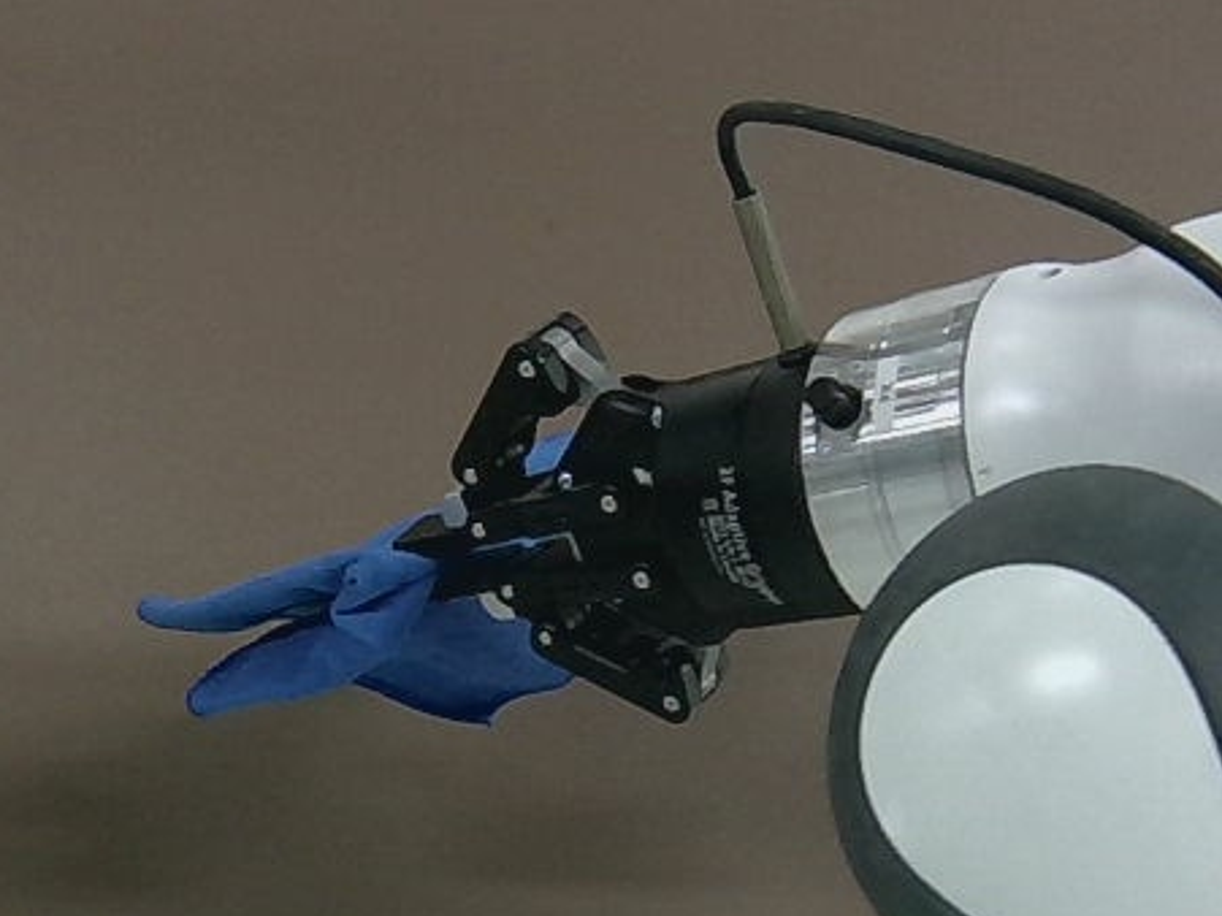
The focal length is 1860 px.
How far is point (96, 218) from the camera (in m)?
0.876
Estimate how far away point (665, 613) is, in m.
0.565
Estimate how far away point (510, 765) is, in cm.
84.8
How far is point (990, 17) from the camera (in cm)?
88.2
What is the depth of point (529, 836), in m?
0.844
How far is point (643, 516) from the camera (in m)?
0.547
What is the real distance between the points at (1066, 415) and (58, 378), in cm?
56.7
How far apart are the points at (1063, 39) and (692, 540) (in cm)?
50.8
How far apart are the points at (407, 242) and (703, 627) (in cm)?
38.6
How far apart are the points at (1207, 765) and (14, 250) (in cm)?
70.0
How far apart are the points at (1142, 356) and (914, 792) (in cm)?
13.1
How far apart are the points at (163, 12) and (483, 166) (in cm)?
16.9
